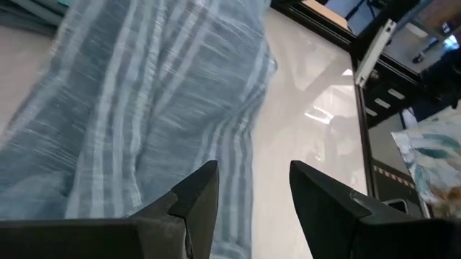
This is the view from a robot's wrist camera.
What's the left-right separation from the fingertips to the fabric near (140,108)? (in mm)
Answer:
90 millimeters left
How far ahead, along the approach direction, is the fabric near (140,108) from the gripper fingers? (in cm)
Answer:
about 9.7 centimeters
